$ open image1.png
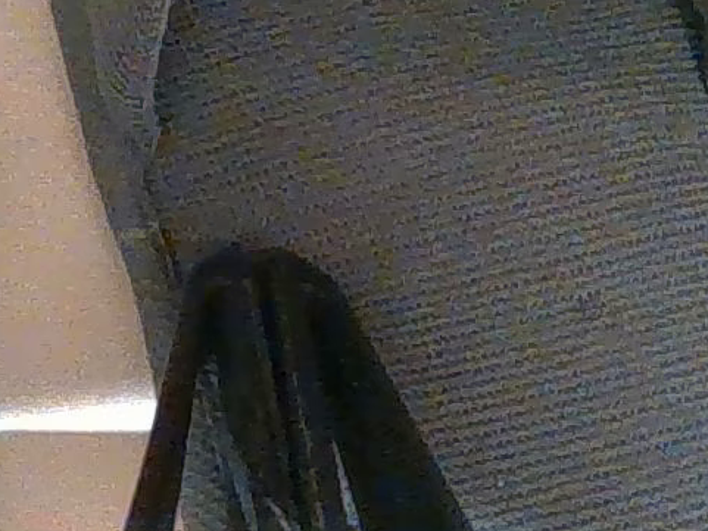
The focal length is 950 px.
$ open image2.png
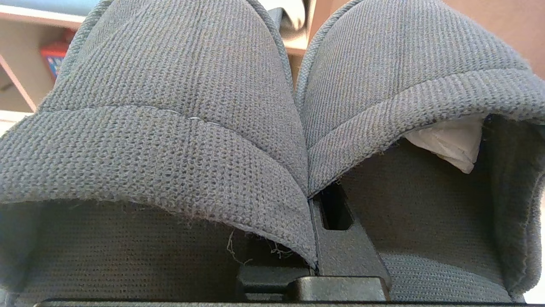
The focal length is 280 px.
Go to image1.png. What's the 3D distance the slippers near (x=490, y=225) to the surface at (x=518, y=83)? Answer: 2.4 cm
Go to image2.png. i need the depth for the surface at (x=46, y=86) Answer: 83.4 cm
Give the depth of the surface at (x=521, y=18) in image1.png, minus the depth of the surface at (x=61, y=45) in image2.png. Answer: -68.1 cm
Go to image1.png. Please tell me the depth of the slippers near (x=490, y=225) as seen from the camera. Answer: 14.5 cm
